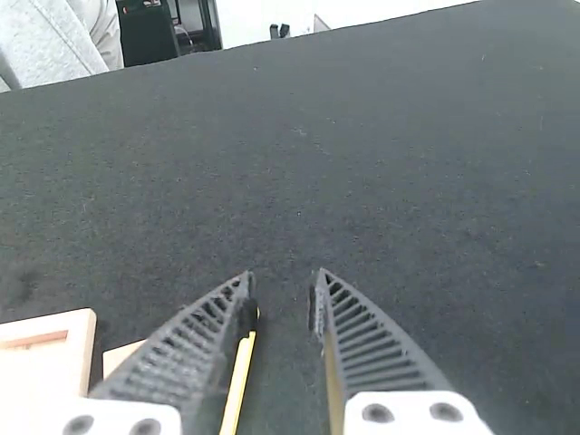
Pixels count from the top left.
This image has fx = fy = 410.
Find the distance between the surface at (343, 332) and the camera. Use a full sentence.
The surface at (343, 332) has a depth from the camera of 102 mm.
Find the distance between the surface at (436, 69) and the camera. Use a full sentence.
The surface at (436, 69) has a depth from the camera of 330 mm.
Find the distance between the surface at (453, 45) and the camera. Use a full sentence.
The surface at (453, 45) has a depth from the camera of 350 mm.
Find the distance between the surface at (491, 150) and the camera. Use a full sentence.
The surface at (491, 150) has a depth from the camera of 269 mm.
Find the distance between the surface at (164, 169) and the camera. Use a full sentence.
The surface at (164, 169) has a depth from the camera of 276 mm.
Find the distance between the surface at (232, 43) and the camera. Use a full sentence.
The surface at (232, 43) has a depth from the camera of 1070 mm.
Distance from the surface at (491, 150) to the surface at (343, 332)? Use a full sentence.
The 3D distance between the surface at (343, 332) and the surface at (491, 150) comes to 216 mm.
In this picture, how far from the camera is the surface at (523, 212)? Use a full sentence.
As far as I can tell, the surface at (523, 212) is 236 mm from the camera.
